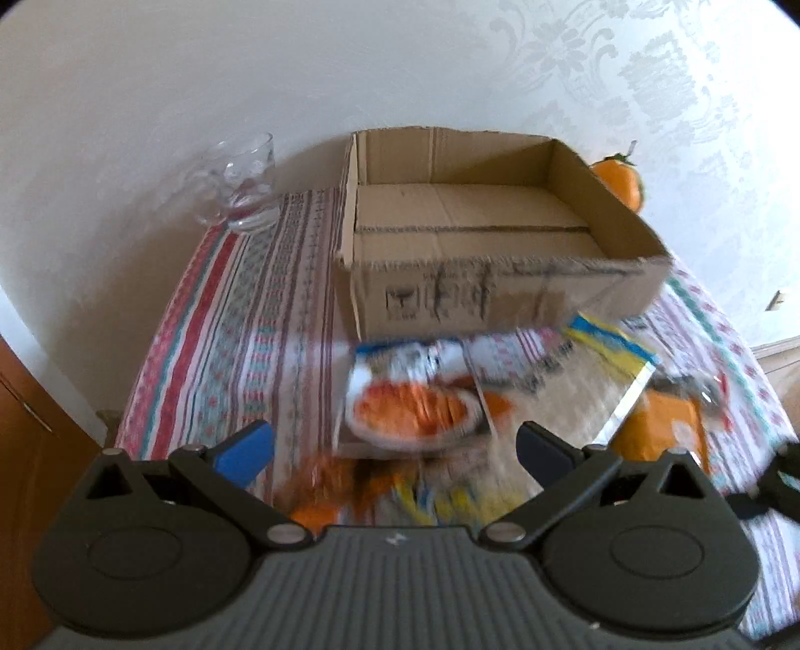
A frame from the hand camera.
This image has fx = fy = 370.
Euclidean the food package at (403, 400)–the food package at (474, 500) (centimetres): 6.7
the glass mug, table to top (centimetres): 9.0
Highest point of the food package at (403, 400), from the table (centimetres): 3.7
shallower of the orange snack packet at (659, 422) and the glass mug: orange snack packet
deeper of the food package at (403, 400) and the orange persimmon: orange persimmon
